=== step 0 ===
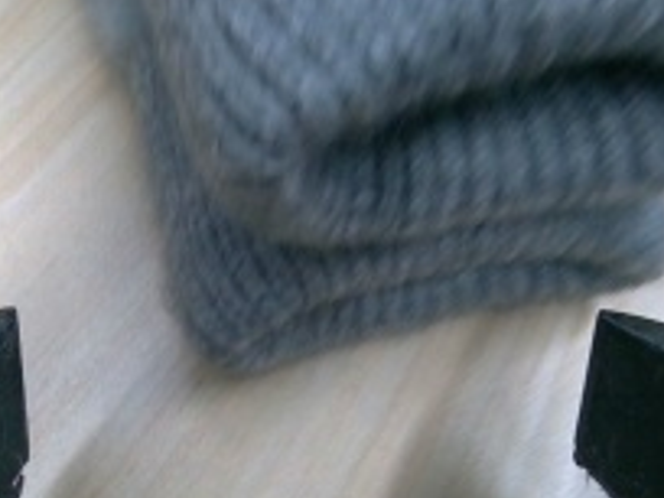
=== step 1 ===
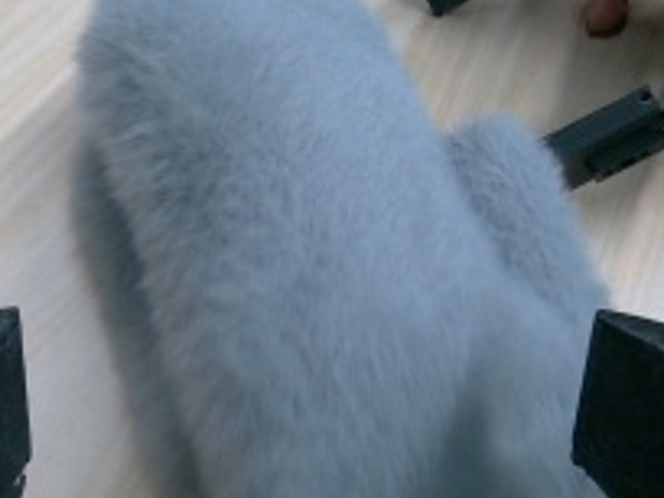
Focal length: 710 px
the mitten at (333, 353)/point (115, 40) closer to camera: The mitten at (333, 353)
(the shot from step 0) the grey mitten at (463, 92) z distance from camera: 93 mm
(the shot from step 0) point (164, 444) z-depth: 115 mm
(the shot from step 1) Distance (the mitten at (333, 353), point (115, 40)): 96 mm
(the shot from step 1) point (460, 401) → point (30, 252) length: 117 mm
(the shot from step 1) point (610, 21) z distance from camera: 284 mm
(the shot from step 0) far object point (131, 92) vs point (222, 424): Point (131, 92)
